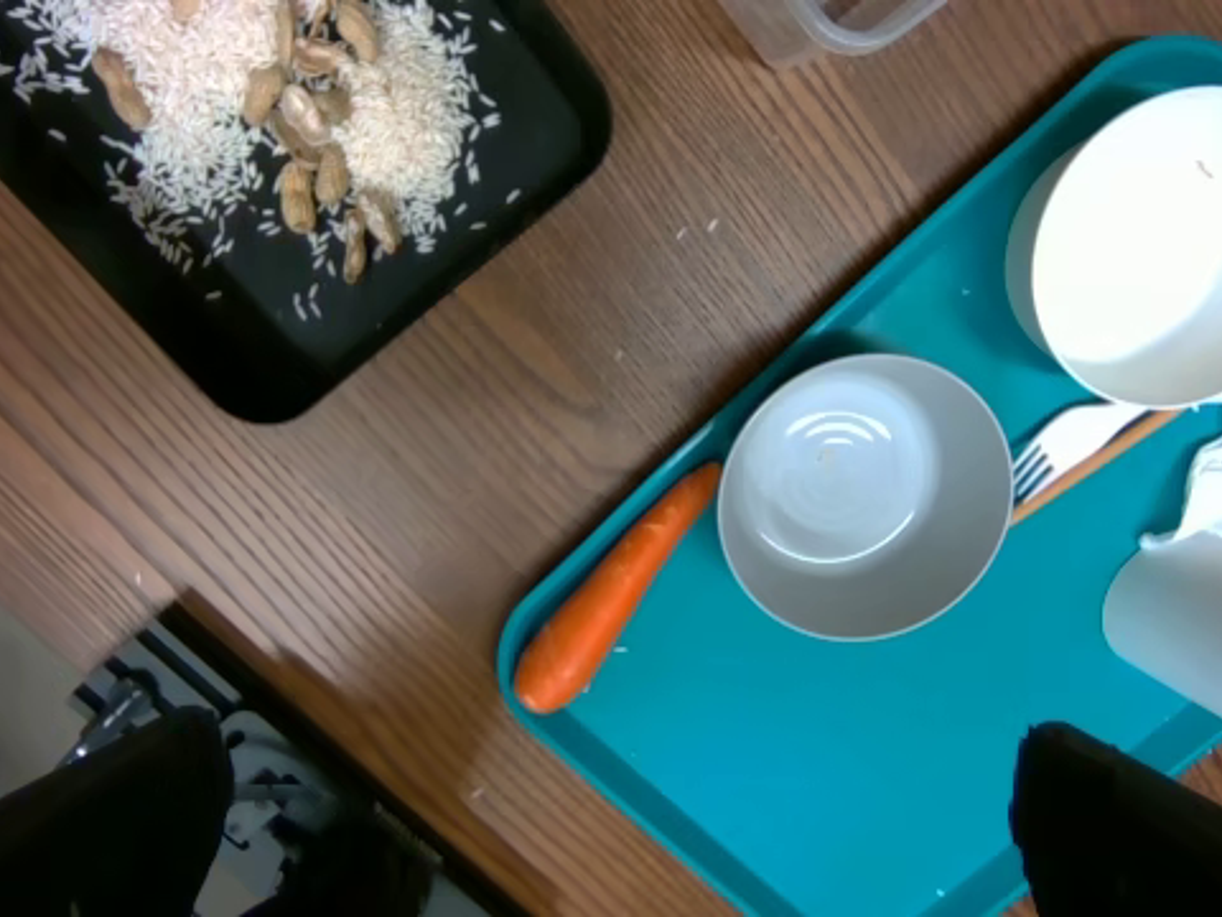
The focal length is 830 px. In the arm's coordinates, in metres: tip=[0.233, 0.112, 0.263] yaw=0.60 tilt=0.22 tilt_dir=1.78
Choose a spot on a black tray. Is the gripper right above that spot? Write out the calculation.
Black tray: at (268, 357)
Where the gripper would land: (568, 381)
Offset right in the image ≈ -0.125 m
Offset up in the image ≈ 0.010 m
Image right, in the arm's axes = (cos(yaw), sin(yaw)) = (cos(0.60), sin(0.60)) = (0.825, 0.565)
Image up, in the arm's axes = (-sin(yaw), cos(yaw)) = (-0.565, 0.825)
Move = offset right × image right + offset up × image up = -0.125 × (0.825, 0.565) + 0.010 × (-0.565, 0.825) = (-0.109, -0.062) m
Goal = tip + move = (0.233, 0.112) + (-0.109, -0.062) = (0.124, 0.050) m
Length of the move = √((-0.109)² + (-0.062)²) = 0.125 m
Lined up (within 0.02 m)? 0.125 ≥ 0.02, so no
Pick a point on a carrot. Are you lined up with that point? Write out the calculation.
Carrot: at (561, 661)
Where the gripper would land: (568, 381)
Offset right in the image ≈ -0.004 m
Offset up in the image ≈ -0.117 m
Image right, in the arm's axes = (cos(yaw), sin(yaw)) = (cos(0.60), sin(0.60)) = (0.825, 0.565)
Image up, in the arm's axes = (-sin(yaw), cos(yaw)) = (-0.565, 0.825)
Move = offset right × image right + offset up × image up = -0.004 × (0.825, 0.565) + (-0.117) × (-0.565, 0.825) = (0.063, -0.099) m
Goal = tip + move = (0.233, 0.112) + (0.063, -0.099) = (0.296, 0.013) m
Length of the move = √(0.063² + (-0.099)²) = 0.117 m
Lined up (within 0.02 m)? 0.117 ≥ 0.02, so no
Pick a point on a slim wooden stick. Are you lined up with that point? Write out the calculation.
Slim wooden stick: at (1134, 431)
Where the gripper would land: (568, 381)
Offset right in the image ≈ 0.256 m
Offset up in the image ≈ -0.020 m
Image right, in the arm's axes = (cos(yaw), sin(yaw)) = (cos(0.60), sin(0.60)) = (0.825, 0.565)
Image up, in the arm's axes = (-sin(yaw), cos(yaw)) = (-0.565, 0.825)
Move = offset right × image right + offset up × image up = 0.256 × (0.825, 0.565) + (-0.020) × (-0.565, 0.825) = (0.223, 0.128) m
Goal = tip + move = (0.233, 0.112) + (0.223, 0.128) = (0.456, 0.240) m
Length of the move = √(0.223² + 0.128²) = 0.257 m
Lined up (within 0.02 m)? 0.257 ≥ 0.02, so no
